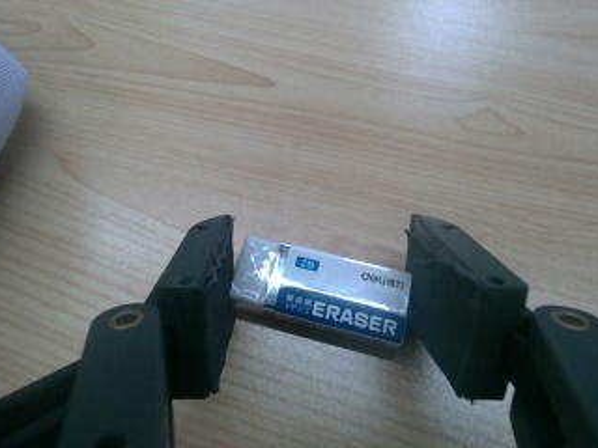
Input: What distance separates point (150, 73) from the camera (inches)? No need to be exact. Number only.
Output: 6
Input: Of point (283, 340) and point (296, 111), which sits deeper in the scene?
Output: point (296, 111)
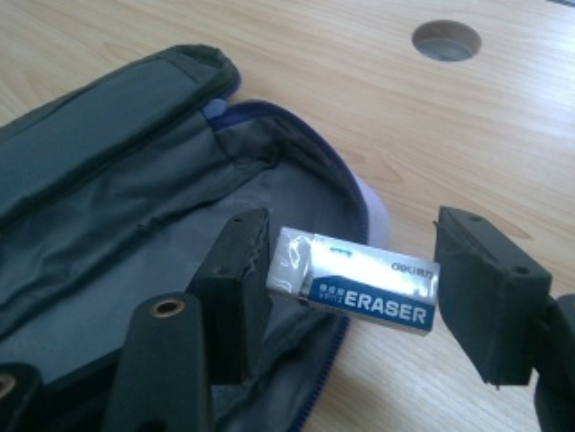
Input: What distance separates point (53, 188) from the camera (inches)? No need to be exact. Number only.
Output: 8
Input: Of point (236, 112) and point (336, 303), which sits deeper in the scene?
Output: point (236, 112)
